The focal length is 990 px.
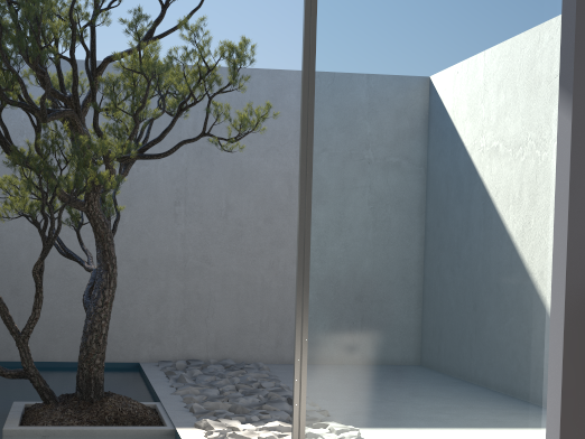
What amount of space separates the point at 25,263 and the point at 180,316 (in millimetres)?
1505

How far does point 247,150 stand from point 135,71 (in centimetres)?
411

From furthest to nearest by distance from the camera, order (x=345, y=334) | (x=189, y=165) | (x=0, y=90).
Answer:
1. (x=189, y=165)
2. (x=0, y=90)
3. (x=345, y=334)

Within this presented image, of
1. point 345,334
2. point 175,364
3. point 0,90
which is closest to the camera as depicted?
point 345,334

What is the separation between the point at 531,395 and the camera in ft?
11.5

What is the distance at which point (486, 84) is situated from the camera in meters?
3.51

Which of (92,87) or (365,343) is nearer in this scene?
(365,343)

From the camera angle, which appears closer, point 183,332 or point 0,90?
point 0,90

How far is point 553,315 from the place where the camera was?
11.5 ft

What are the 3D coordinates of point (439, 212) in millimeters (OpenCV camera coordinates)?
(501, -22, 3464)

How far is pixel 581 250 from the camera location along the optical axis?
3.45m

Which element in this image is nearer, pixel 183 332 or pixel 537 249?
pixel 537 249

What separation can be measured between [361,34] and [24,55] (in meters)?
2.16

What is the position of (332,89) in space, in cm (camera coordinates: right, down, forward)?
(13, -44, 339)

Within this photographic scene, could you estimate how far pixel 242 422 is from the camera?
5.98 metres

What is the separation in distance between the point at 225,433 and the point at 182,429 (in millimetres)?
345

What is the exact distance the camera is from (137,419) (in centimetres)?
592

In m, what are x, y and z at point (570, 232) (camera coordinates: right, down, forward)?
(0.93, 0.05, 3.44)

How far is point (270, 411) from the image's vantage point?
623 cm

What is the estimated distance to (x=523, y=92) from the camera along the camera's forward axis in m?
3.54

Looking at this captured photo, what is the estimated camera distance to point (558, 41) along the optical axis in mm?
3572

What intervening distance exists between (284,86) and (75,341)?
305 centimetres

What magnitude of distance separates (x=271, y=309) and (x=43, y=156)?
13.4 ft
